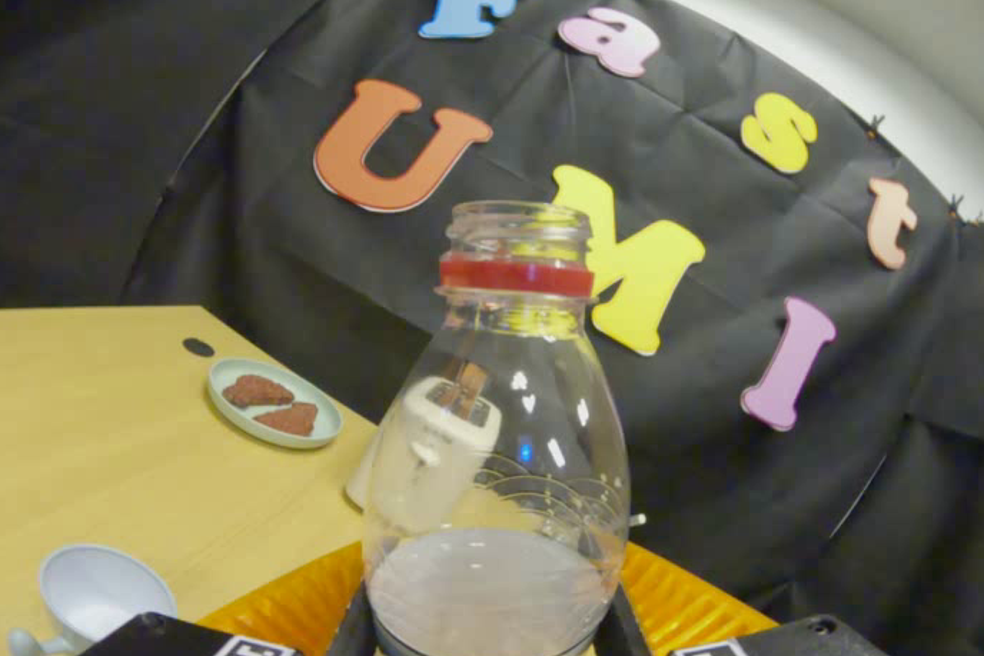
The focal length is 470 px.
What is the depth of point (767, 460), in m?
0.84
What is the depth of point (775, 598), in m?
0.87
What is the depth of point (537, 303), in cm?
9.5
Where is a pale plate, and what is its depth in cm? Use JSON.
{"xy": [229, 368], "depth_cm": 64.6}
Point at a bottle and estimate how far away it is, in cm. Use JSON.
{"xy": [497, 479], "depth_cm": 8.8}
